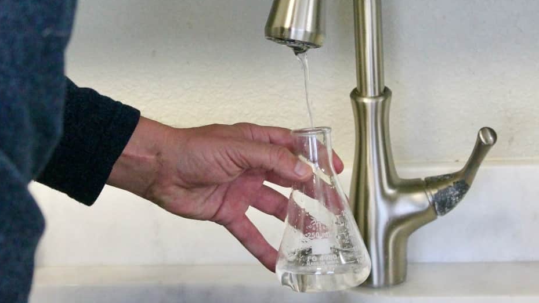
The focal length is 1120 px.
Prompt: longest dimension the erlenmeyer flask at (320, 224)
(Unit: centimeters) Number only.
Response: 14.0

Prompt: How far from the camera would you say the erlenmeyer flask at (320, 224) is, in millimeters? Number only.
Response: 972

